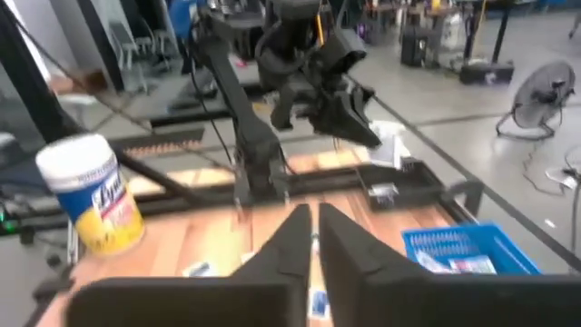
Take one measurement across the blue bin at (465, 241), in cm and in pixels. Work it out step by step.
True span: about 15.5 cm
Edge pixels: (406, 249), (518, 249)
Apparent span = 518 - 406 = 112 px
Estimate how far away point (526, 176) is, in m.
2.018
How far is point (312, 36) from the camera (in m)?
0.366
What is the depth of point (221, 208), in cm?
65.3
